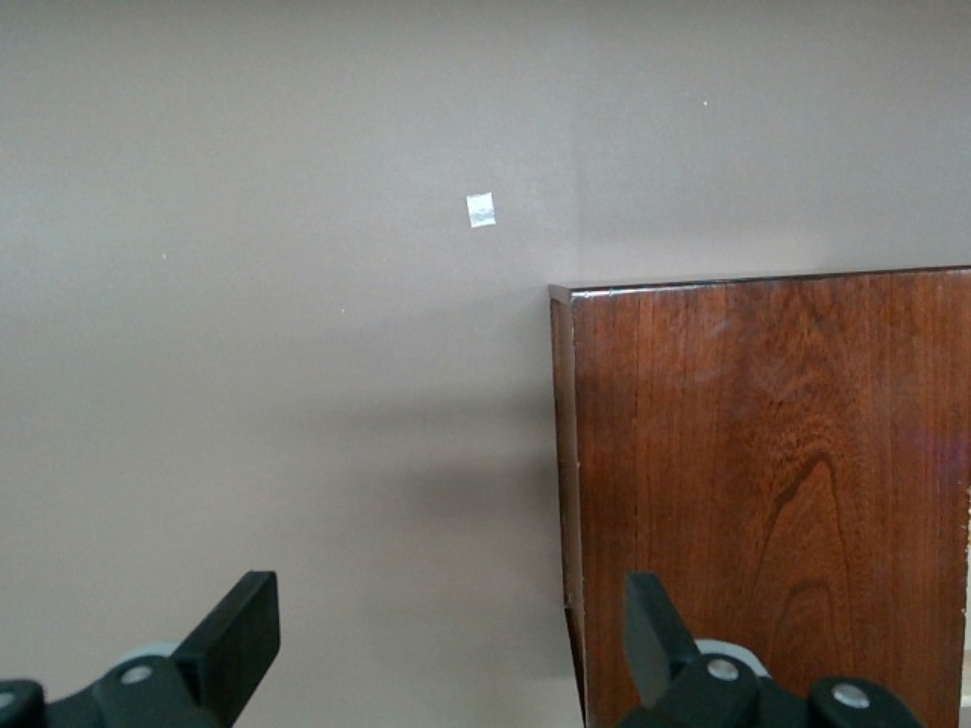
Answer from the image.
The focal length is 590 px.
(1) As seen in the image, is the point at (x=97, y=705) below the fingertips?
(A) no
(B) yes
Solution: B
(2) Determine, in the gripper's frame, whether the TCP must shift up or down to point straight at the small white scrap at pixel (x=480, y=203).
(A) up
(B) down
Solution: A
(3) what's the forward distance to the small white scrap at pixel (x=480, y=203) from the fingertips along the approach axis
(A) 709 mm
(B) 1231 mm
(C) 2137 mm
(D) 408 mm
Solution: D
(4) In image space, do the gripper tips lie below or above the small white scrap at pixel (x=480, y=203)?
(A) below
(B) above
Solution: A
